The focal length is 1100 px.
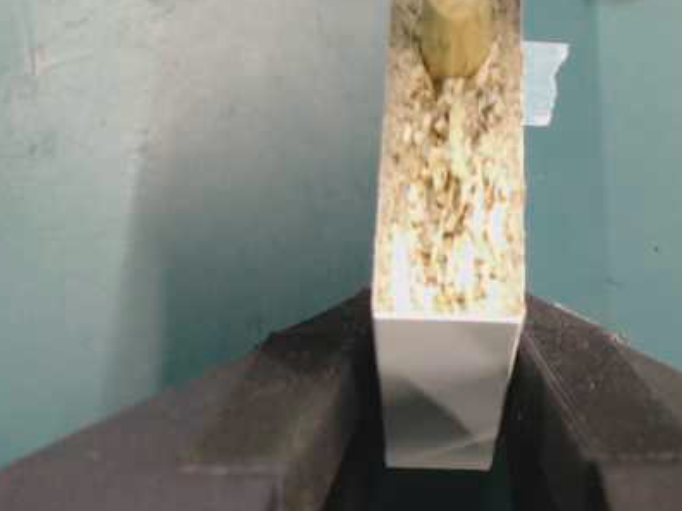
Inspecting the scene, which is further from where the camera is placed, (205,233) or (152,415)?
(205,233)

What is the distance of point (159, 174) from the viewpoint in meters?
0.172

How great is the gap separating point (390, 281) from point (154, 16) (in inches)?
3.33

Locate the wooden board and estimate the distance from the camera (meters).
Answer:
[452, 209], 0.127 meters

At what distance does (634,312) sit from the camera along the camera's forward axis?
15.8 centimetres

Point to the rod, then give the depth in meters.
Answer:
[458,24], 0.127 meters

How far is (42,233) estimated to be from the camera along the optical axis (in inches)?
6.64

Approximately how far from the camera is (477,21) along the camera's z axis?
0.418 feet

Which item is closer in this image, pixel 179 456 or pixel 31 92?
pixel 179 456

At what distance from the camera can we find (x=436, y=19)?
0.418ft

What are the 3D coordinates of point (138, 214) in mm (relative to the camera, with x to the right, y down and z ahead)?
(-31, -6, 169)

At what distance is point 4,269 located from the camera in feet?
0.546

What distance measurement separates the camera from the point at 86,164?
0.570ft

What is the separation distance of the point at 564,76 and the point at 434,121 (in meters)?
0.052

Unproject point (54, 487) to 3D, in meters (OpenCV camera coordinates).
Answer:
(-0.021, 0.017, 0.083)

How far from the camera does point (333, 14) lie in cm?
18.4

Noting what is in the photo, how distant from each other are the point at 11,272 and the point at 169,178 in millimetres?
27

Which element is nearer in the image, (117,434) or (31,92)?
(117,434)

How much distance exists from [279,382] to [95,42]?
0.317 feet
